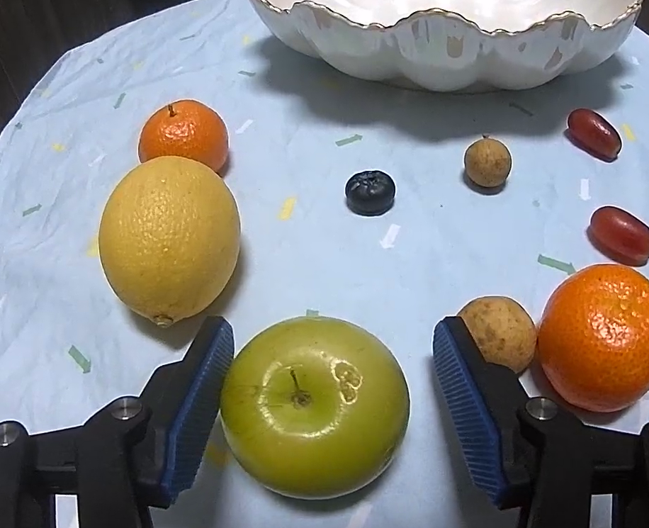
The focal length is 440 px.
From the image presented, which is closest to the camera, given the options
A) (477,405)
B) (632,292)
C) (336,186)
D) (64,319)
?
(477,405)

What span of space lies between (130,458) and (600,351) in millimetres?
113

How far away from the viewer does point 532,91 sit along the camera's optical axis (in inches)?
9.00

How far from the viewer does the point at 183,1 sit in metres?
0.70

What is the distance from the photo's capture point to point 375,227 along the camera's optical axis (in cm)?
17.9

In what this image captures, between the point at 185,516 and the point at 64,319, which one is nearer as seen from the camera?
the point at 185,516

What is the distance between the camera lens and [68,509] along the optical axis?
0.11 m

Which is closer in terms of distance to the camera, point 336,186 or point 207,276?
point 207,276

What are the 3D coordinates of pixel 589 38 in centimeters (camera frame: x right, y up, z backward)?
(13.5, 11.0, -16.8)

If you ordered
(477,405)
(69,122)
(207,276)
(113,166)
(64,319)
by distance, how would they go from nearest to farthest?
(477,405) < (207,276) < (64,319) < (113,166) < (69,122)

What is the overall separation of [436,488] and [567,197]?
0.14 metres

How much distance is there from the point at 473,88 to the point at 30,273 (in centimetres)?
25.9

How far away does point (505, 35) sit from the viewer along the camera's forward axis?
164 millimetres

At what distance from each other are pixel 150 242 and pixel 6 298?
0.12 metres

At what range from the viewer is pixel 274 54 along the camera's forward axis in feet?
0.98

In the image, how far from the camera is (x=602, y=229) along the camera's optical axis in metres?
0.15

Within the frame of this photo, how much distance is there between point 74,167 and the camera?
23.6cm

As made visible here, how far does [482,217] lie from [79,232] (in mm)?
194

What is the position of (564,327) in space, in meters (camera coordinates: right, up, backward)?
(0.067, -0.019, -0.108)

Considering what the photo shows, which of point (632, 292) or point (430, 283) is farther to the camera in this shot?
point (430, 283)

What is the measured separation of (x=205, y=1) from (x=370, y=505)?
0.49m

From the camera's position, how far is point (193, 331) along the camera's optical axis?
156 millimetres

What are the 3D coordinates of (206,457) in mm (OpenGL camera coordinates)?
(-37, -62, -125)
